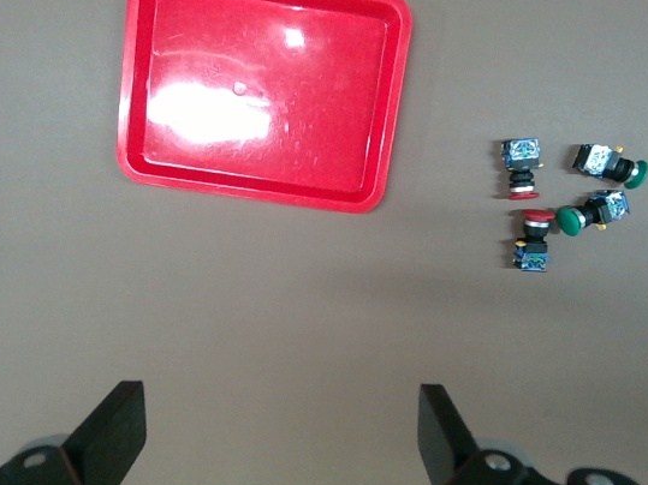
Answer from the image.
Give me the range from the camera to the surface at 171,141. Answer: Its depth is about 588 mm.
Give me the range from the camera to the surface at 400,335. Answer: Its depth is about 652 mm.
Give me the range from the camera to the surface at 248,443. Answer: Its depth is about 675 mm.
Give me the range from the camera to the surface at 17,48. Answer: Its depth is about 559 mm.
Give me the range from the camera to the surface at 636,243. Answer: Its depth is about 640 mm.
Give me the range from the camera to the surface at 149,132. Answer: Its depth is about 585 mm.
